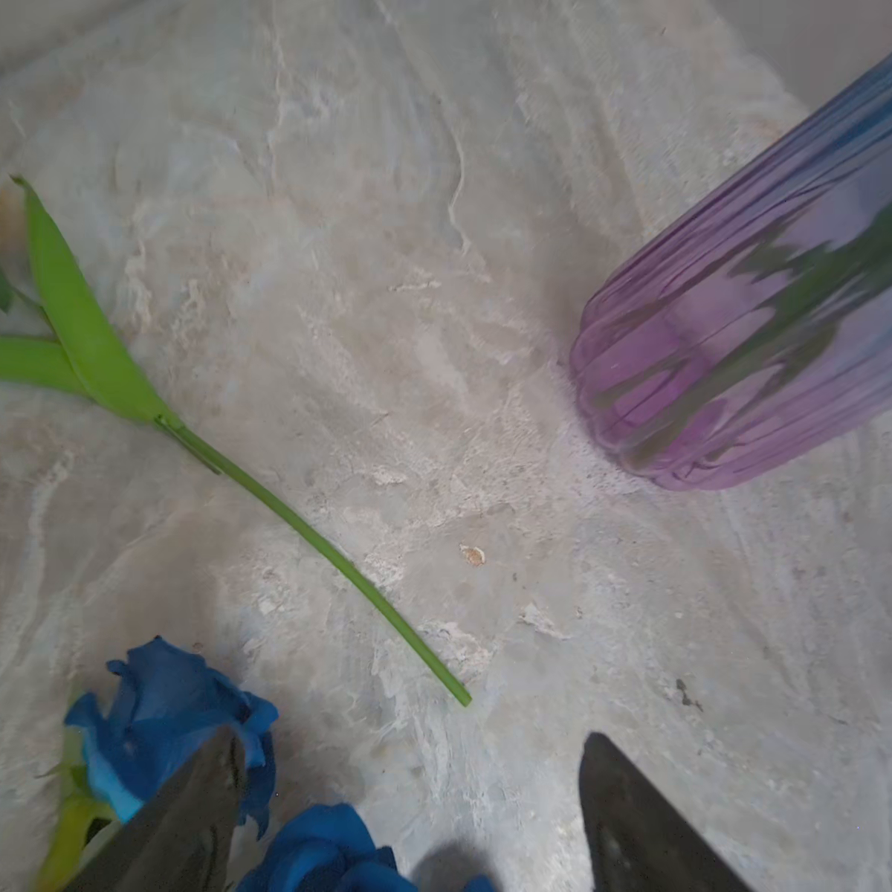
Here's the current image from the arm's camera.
If I flick the leaf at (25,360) sideways toward whichever left-or-right border of the image is farthest, does it go right or left?
Options: right | left
right
Suppose a hand presses on the camera-view right side of the leaf and shoves it sideways; will the leaf go away from the gripper or toward the gripper?
Options: away from the gripper | toward the gripper
away from the gripper
